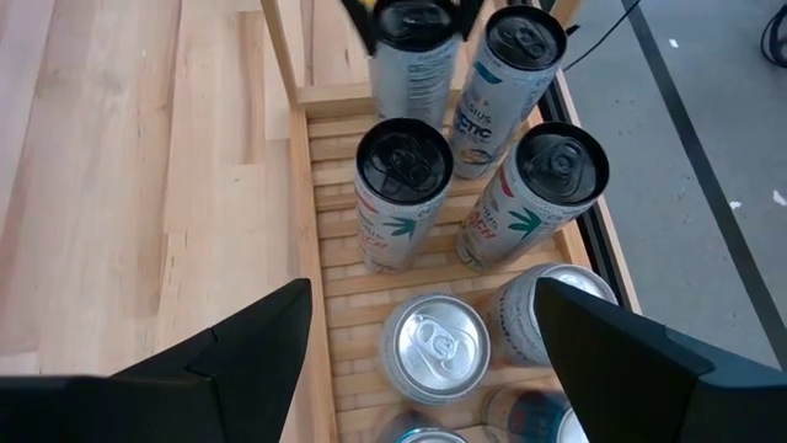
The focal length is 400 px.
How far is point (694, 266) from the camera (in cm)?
124.0
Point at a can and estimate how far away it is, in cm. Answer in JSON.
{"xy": [520, 51], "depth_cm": 26.1}
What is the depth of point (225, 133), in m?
0.40
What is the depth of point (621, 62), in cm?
149.5
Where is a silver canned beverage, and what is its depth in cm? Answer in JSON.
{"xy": [507, 309], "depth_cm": 25.5}
